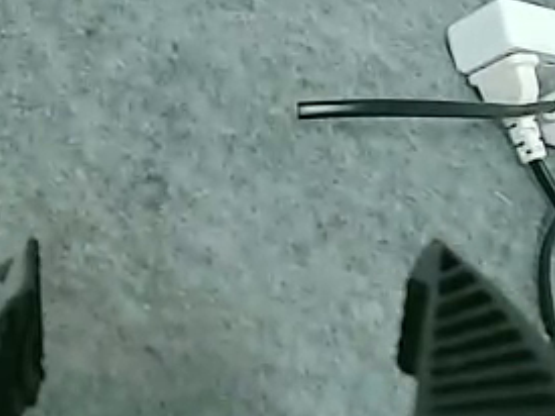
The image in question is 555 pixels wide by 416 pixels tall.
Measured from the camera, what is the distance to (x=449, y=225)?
0.32 meters

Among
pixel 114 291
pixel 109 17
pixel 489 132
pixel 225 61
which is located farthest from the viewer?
pixel 489 132

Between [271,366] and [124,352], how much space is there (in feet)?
0.14

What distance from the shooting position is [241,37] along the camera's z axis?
29.9cm

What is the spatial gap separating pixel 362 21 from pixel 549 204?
98mm

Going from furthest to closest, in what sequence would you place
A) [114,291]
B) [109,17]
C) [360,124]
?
1. [360,124]
2. [109,17]
3. [114,291]

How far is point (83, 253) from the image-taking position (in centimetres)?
22.2

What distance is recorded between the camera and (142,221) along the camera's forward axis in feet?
0.78

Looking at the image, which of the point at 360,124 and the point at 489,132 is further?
the point at 489,132

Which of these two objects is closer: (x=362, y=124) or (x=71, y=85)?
(x=71, y=85)

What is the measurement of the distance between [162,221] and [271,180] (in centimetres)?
4.6

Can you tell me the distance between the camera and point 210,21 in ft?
0.96

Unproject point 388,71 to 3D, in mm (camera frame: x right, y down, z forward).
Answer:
(41, -50, 342)

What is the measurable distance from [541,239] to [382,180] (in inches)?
2.91

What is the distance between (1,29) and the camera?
23.7 cm

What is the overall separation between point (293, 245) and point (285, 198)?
15 millimetres

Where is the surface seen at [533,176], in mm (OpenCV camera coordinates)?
(96, -13, 365)

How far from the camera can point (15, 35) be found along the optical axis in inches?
9.43

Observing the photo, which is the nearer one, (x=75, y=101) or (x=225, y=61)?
(x=75, y=101)

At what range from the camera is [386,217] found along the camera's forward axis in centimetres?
30.1

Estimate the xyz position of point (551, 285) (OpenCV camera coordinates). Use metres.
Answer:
(0.093, 0.026, 0.339)

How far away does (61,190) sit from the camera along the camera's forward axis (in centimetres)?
22.6

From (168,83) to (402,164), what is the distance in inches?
3.65
